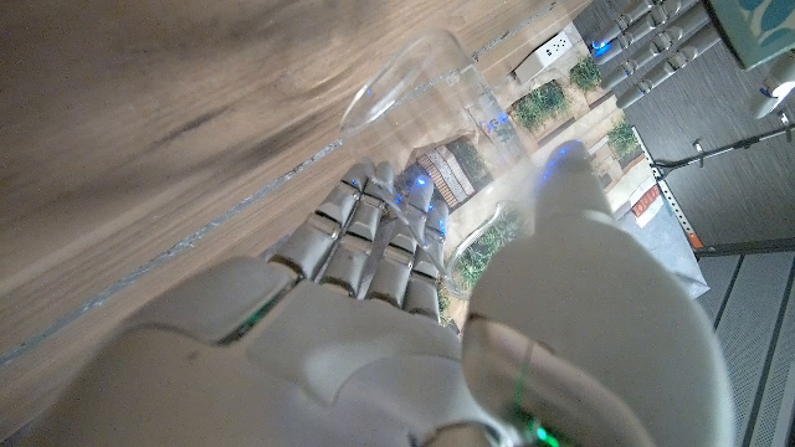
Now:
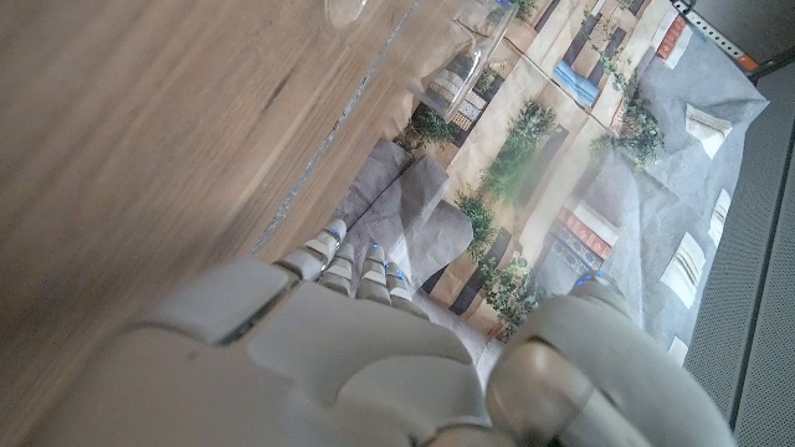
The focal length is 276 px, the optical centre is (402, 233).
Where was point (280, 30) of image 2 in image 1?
[204, 59]
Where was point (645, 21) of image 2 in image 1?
[629, 178]
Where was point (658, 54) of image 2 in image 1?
[633, 210]
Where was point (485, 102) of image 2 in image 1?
[473, 190]
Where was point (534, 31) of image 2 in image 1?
[537, 145]
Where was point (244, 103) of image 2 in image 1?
[109, 129]
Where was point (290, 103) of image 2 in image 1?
[217, 140]
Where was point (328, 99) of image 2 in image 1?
[290, 143]
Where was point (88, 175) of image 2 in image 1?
out of view
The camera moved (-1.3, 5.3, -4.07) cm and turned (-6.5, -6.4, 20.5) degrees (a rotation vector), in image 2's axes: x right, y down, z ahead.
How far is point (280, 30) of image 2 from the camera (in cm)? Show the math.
In image 1: (204, 59)
Lens distortion: small, but non-square pixels can throw off triangulation
Depth ≈ 13.7 cm
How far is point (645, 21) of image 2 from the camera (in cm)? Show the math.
In image 1: (629, 178)
Lens distortion: small, but non-square pixels can throw off triangulation
Depth ≈ 76.4 cm
